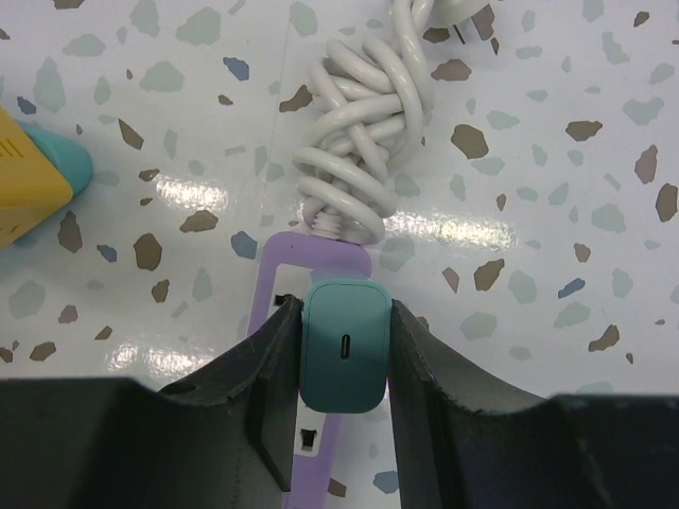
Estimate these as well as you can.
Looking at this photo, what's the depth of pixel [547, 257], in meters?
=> 0.220 m
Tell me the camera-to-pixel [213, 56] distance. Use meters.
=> 0.212 m
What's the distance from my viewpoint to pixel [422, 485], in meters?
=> 0.078 m
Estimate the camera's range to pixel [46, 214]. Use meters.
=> 0.176 m
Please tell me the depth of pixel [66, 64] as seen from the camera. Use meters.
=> 0.210 m
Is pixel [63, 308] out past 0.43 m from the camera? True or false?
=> false
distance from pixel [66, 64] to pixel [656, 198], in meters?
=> 0.317 m
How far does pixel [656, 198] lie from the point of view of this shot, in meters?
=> 0.222 m
